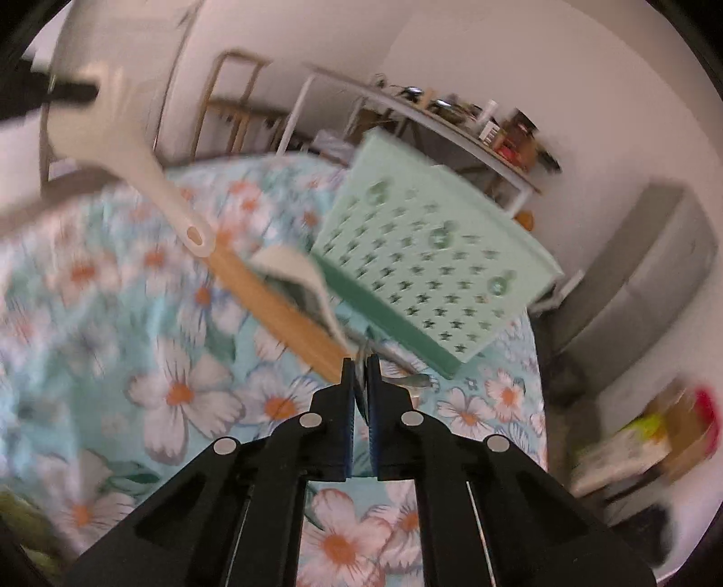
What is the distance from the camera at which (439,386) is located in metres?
0.239

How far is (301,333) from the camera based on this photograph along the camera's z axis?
208 millimetres

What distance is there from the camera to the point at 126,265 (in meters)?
0.168

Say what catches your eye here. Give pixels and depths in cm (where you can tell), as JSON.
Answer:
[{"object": "wooden board", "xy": [276, 307], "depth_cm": 21.1}, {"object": "mint green basket", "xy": [434, 253], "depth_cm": 21.6}, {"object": "metal utensil", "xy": [409, 382]}]

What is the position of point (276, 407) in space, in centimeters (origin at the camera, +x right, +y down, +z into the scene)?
(-5.1, 6.9, 16.1)

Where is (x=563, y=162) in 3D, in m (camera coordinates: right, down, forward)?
(1.573, -1.043, 1.498)

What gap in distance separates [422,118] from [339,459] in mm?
1158

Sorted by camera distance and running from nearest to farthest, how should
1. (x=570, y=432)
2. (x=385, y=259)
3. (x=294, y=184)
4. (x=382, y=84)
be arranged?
1. (x=385, y=259)
2. (x=294, y=184)
3. (x=570, y=432)
4. (x=382, y=84)

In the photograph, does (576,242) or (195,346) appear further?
(576,242)

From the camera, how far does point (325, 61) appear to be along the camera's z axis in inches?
59.61

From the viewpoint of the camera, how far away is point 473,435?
8.24 inches

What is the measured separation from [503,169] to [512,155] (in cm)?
48.8

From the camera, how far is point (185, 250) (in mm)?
208

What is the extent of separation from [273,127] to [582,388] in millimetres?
2326

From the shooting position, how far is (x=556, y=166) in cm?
146.1

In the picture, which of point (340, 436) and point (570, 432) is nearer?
point (340, 436)

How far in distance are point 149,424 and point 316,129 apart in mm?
2441

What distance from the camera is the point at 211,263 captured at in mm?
211
